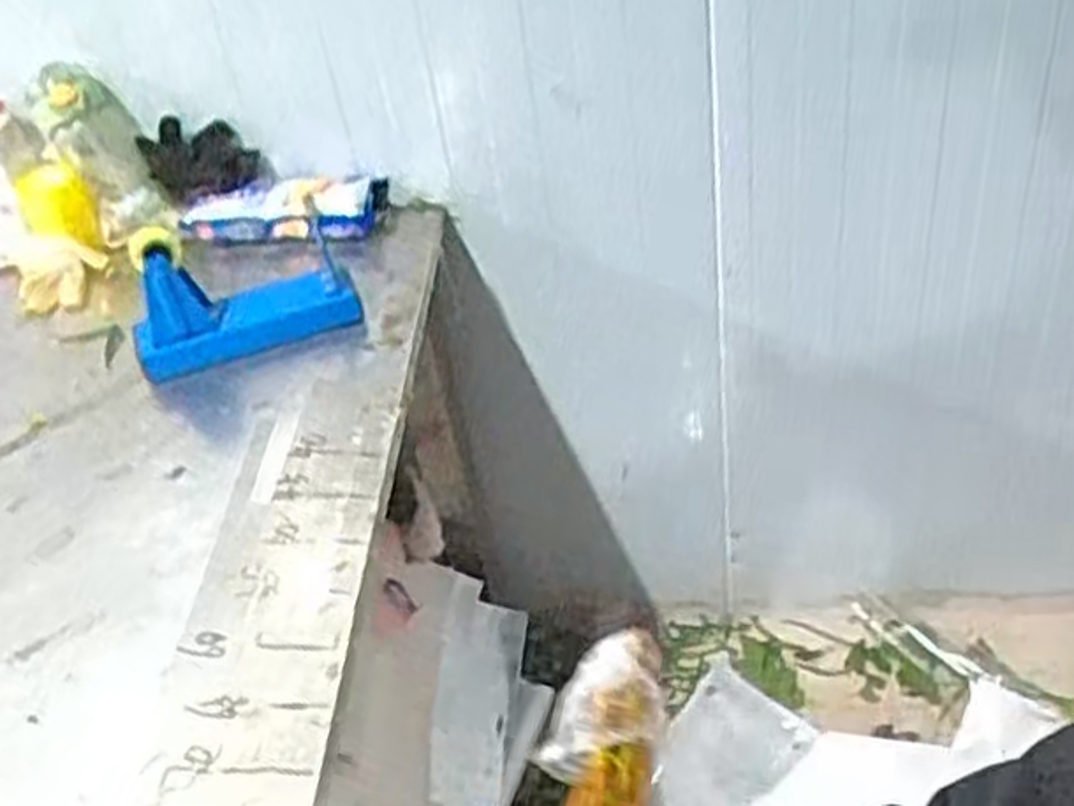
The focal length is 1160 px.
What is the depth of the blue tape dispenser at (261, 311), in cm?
106.6
